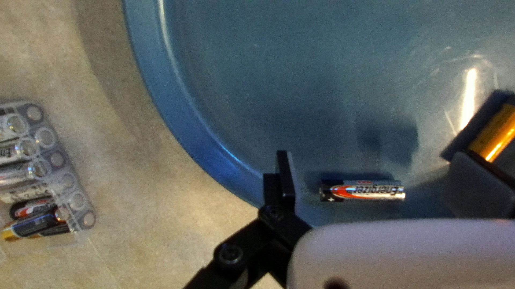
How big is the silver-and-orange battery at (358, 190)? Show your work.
Physical span ≈ 5.0 cm
Edges: (319, 190), (404, 190)
Span in the image = 404 - 319 = 85 px
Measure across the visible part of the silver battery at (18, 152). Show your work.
Physical span ≈ 1.3 cm
Edges: (16, 139), (20, 161)
Span in the image = √((20 - 16)² + (161 - 139)²) = 22 px
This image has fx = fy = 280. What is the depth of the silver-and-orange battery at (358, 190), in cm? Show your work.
Depth = focal length × physical span / span in the image = 280 × 5.0 / 85 = 16.5 cm
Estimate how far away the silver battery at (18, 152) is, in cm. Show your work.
Depth = focal length × physical span / span in the image = 280 × 1.3 / 22 = 16.5 cm
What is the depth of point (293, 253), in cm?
7.9
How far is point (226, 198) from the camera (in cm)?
19.8
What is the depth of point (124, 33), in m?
0.163
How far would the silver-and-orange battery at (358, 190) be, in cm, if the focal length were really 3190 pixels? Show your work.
Depth = focal length × physical span / span in the image = 3190 × 5.0 / 85 = 187.6 cm
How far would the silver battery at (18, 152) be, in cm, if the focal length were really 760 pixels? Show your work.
Depth = focal length × physical span / span in the image = 760 × 1.3 / 22 = 44.9 cm
